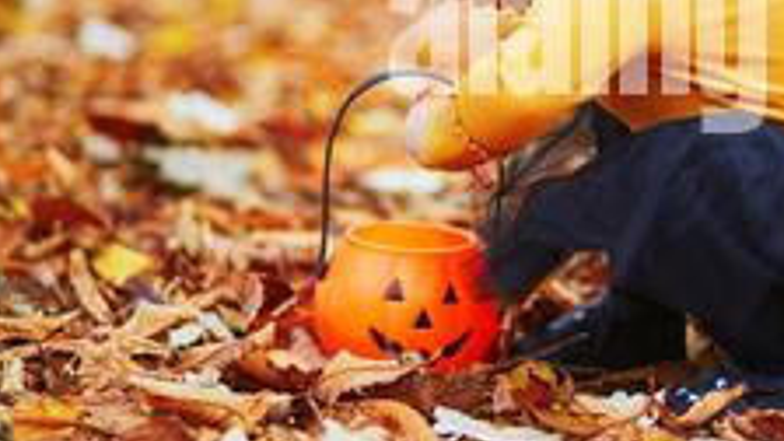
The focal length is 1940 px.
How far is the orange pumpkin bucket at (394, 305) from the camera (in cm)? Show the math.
Edge pixels: (310, 310), (501, 310)
Physical span ≈ 28.2 cm
Span in pixels = 501 - 310 = 191 px
Distance = focal length · physical span / span in pixels = 1940 · 28.2 / 191 = 286.4 cm
